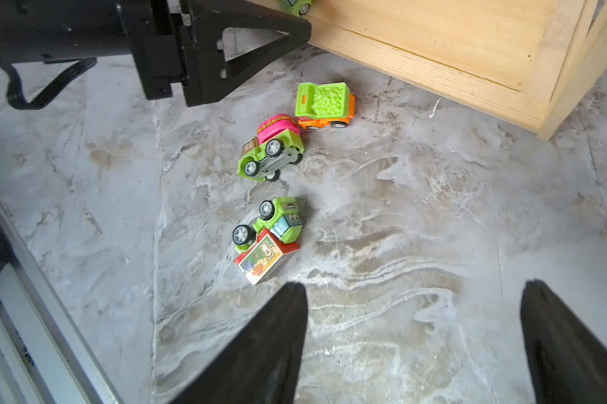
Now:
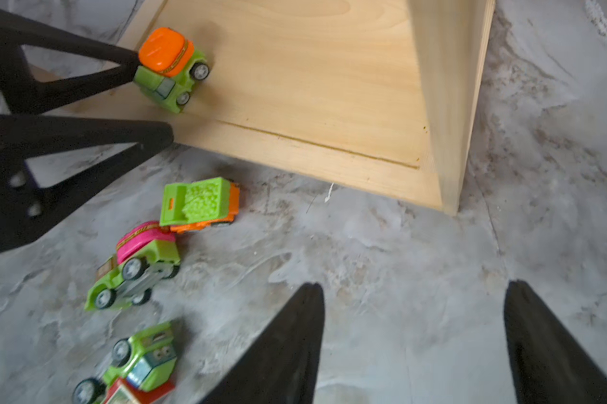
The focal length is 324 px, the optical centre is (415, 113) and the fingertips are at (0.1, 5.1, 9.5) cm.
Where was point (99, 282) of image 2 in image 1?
[247, 155]
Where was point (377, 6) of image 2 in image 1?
out of view
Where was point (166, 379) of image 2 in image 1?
[296, 239]
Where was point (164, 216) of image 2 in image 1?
[298, 108]
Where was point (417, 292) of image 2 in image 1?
[512, 205]
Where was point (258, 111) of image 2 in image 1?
[374, 23]
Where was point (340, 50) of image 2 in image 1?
out of view
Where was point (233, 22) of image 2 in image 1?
out of view
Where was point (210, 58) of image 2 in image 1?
out of view
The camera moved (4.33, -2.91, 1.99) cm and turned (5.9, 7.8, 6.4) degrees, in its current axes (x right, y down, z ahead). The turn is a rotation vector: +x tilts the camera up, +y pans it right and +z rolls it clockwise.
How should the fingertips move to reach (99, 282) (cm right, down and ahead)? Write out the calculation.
In image 1: (247, 155)
Lens distortion: small
Without the rotation = (247, 155) rotated by (-5.9, -7.8, -6.4) degrees = (190, 218)
Parallax in x = 190 - 99 = 91 px
Pixels from centre = 190 - 415 = -225 px
Depth = (focal length × move right - pixels from centre × move ahead) / parallax = (324 × 4.33 - (-225) × 1.99) / 91 = (1402.92 - (-447.75)) / 91 = 1850.67 / 91 = 20.3 cm
Right of the camera ≈ -19.8 cm
Down from the camera ≈ 9.9 cm
From the fingertips = (right, down, depth) - fingertips = (-19.8, 9.9, 20.3) - (0.1, 5.1, 9.5) = (-19.9, 4.8, 10.8) cm
Between the fingers? no
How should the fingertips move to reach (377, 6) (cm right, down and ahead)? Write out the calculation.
In image 1: out of view, so can't triangulate
Estimated depth ≈ 25.9 cm
Right of the camera ≈ -3.1 cm
Down from the camera ≈ -7.9 cm
From the fingertips = (right, down, depth) - fingertips = (-3.1, -7.9, 25.9) - (0.1, 5.1, 9.5) = (-3.2, -13.0, 16.4) cm
Between the fingers? no
